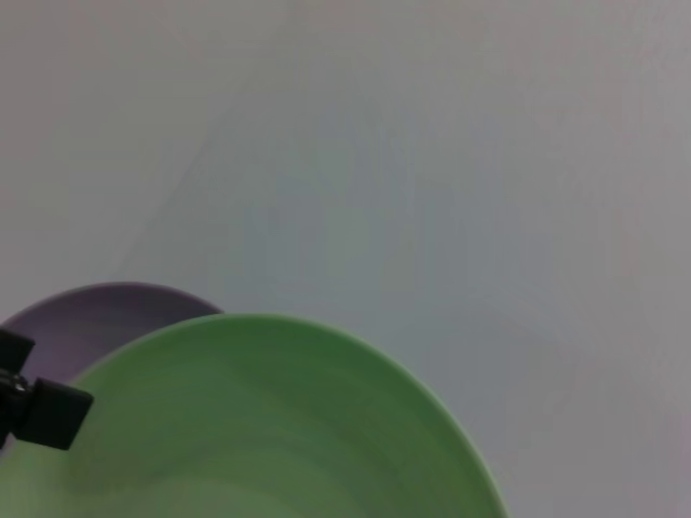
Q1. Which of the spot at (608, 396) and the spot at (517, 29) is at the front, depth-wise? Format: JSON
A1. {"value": "spot at (608, 396)"}

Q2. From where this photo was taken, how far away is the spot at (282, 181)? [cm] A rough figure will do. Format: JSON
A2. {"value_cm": 62}

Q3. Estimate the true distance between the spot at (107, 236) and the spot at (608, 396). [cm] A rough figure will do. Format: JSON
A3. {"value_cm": 46}

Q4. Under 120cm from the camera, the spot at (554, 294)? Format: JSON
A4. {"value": true}

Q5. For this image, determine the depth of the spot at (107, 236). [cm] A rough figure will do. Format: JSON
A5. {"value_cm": 61}

